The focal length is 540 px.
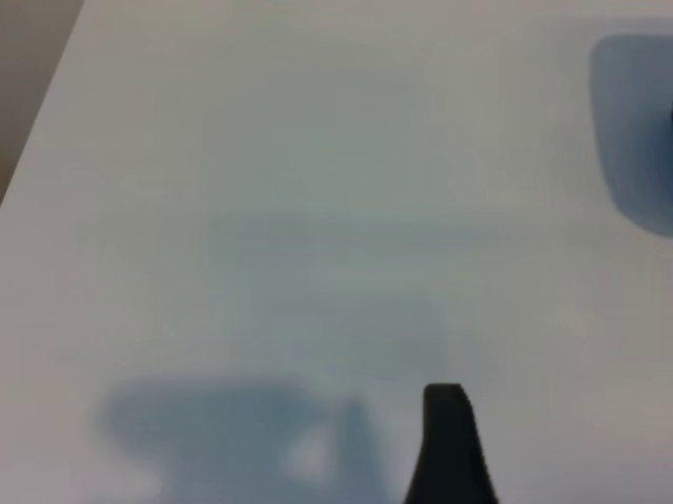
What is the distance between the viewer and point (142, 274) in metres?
0.266

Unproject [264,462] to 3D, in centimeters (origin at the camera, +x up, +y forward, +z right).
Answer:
(-9.2, 22.3, -3.2)

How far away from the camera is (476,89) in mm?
329

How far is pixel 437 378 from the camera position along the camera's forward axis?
241mm

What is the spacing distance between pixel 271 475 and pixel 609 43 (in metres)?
0.325

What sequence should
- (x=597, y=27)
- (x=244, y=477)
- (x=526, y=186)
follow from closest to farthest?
(x=244, y=477) → (x=526, y=186) → (x=597, y=27)

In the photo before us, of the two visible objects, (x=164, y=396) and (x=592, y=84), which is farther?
(x=592, y=84)

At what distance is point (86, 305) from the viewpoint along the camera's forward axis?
25.8 cm

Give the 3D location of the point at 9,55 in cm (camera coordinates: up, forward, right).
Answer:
(15.8, 47.3, -28.8)

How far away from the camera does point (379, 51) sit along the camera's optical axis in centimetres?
34.5

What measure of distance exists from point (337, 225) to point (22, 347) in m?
0.156

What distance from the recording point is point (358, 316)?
0.255 m

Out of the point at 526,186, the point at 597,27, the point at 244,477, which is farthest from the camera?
the point at 597,27

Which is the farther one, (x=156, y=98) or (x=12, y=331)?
(x=156, y=98)

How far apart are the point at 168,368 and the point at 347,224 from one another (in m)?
0.110

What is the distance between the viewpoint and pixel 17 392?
0.237 meters

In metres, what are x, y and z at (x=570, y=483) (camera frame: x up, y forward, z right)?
(-0.098, 0.219, 0.091)

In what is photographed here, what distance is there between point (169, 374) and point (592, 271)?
205 mm

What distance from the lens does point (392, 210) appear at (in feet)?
0.936

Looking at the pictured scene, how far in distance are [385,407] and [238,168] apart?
15.0 centimetres

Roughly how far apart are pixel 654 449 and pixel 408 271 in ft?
0.415

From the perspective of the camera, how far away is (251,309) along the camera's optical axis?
0.844ft
